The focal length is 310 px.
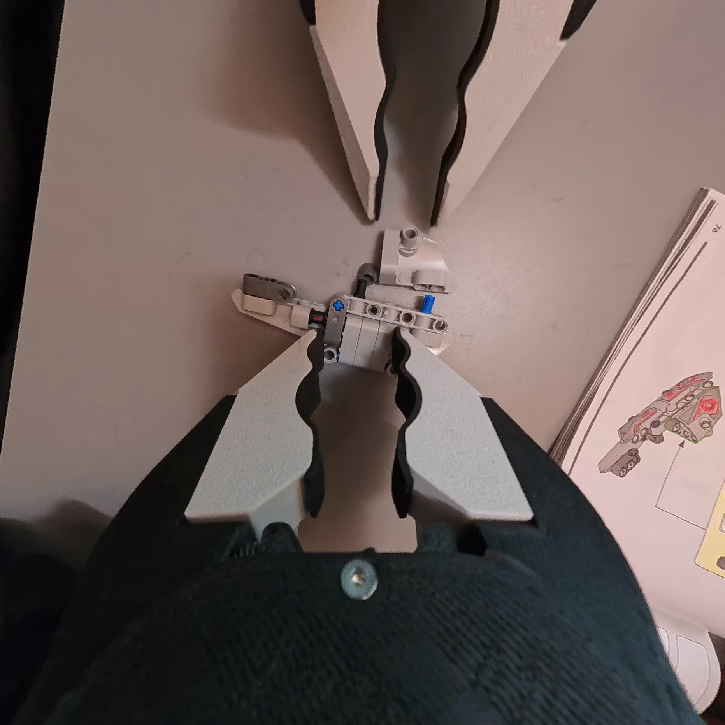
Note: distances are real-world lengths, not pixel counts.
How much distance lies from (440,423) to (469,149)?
0.312 feet

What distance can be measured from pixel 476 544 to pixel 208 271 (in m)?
0.160

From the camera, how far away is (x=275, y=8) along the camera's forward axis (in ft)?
0.446

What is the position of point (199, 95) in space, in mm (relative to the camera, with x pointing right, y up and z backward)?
(-75, 123, -143)

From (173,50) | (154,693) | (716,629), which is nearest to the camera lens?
(154,693)

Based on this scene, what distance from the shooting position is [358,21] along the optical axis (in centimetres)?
8.7

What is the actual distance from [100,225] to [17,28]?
0.089 meters

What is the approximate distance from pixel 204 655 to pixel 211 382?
14.1cm

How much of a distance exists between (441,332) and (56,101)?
0.211 meters

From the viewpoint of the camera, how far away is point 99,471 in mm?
176

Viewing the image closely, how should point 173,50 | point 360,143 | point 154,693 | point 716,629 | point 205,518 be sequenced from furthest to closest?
point 716,629 → point 173,50 → point 360,143 → point 205,518 → point 154,693

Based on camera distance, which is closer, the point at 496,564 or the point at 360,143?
the point at 496,564

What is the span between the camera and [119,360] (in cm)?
16.5

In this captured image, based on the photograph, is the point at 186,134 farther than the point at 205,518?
Yes

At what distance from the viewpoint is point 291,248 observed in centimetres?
15.4

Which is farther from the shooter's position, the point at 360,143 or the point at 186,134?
the point at 186,134

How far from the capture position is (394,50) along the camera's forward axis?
0.451 feet

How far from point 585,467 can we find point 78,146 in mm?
293

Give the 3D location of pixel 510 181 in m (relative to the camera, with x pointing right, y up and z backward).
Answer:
(0.069, 0.084, -0.145)

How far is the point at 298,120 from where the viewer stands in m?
0.143

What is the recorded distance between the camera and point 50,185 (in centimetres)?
15.1

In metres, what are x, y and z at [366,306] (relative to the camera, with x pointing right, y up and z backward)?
(0.002, 0.026, -0.148)

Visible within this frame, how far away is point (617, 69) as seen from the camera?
5.36 inches
